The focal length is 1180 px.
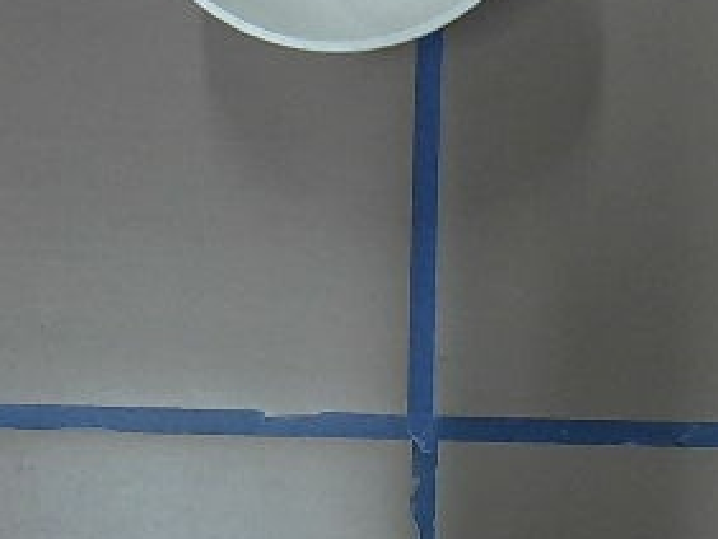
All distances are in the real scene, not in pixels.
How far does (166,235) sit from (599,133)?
173 mm

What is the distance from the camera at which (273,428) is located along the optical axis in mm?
464

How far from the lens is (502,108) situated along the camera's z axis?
46.4 centimetres

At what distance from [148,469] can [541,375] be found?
0.16m

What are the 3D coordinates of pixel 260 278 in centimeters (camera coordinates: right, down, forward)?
(-3.8, 0.4, 46.6)

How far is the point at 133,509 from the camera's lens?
465 millimetres

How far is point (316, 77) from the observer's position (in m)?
0.47

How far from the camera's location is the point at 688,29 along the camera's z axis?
0.46 m

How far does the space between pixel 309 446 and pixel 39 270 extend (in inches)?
4.96

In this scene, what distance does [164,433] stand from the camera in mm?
465

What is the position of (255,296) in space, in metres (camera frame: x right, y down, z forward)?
(-0.040, 0.011, 0.466)

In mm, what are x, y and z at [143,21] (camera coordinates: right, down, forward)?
(-83, -95, 471)

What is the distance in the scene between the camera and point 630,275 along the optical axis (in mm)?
459

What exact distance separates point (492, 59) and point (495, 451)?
152 millimetres

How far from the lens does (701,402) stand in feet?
1.50

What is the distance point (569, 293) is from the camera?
1.510ft

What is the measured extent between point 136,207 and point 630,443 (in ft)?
0.70

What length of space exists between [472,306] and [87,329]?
15.1 cm
